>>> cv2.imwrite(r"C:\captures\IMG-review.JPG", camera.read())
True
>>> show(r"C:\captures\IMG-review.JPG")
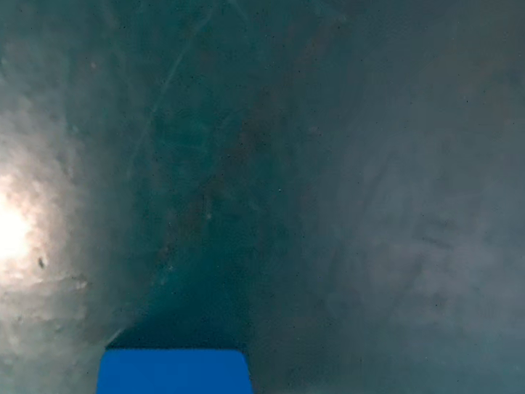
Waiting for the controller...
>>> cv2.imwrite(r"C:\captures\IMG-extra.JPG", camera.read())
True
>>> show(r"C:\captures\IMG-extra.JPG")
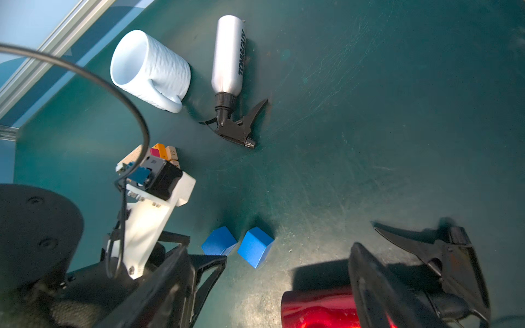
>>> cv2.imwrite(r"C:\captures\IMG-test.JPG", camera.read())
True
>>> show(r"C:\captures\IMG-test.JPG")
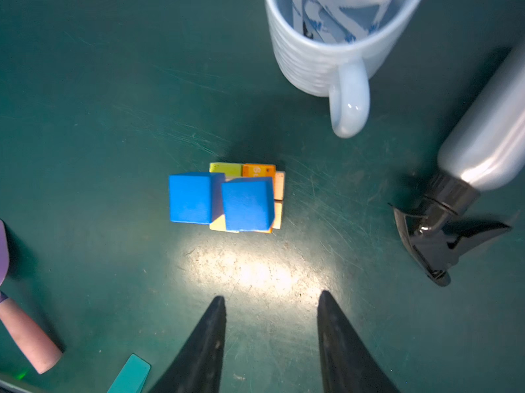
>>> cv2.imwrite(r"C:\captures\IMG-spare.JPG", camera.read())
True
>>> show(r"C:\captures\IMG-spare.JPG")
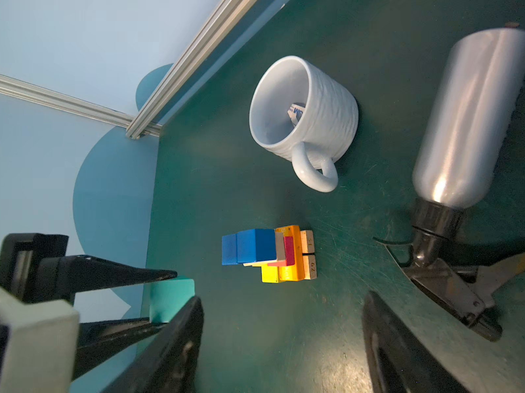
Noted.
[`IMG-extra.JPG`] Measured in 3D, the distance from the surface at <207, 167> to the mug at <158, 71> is 16.1cm.
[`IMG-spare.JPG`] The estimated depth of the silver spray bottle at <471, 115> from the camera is 13.6cm.
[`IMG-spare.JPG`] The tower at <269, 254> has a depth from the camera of 23.1cm.
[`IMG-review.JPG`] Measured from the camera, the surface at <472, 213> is 10.1cm away.
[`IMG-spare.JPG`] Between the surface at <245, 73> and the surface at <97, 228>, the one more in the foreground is the surface at <245, 73>.
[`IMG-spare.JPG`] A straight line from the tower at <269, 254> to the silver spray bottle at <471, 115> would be 19.4cm long.
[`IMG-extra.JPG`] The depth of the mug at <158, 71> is 29.2cm.
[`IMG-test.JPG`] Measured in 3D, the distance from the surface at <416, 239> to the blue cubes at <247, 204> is 14.1cm.
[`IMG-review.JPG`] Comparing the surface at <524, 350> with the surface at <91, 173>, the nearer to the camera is the surface at <91, 173>.
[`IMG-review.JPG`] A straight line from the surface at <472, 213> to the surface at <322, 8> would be 4.6cm long.
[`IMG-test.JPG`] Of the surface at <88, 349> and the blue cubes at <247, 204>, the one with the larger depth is the surface at <88, 349>.
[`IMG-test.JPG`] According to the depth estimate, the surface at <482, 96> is 15.6cm from the camera.
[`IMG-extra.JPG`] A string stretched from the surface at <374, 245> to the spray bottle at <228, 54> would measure 29.7cm.
